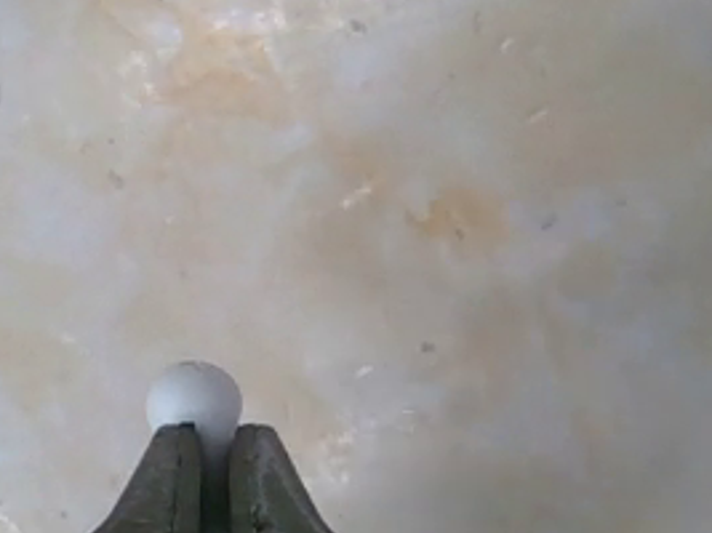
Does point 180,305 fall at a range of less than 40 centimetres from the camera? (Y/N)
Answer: Y
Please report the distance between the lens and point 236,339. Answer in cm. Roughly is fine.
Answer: Estimated at 21 centimetres.
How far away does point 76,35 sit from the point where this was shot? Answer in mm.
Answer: Roughly 206 millimetres.
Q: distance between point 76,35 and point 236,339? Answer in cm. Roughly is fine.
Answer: Roughly 6 centimetres.
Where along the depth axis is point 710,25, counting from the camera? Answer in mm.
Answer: It's roughly 183 millimetres from the lens.
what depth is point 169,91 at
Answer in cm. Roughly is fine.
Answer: The camera is 20 centimetres from point 169,91.
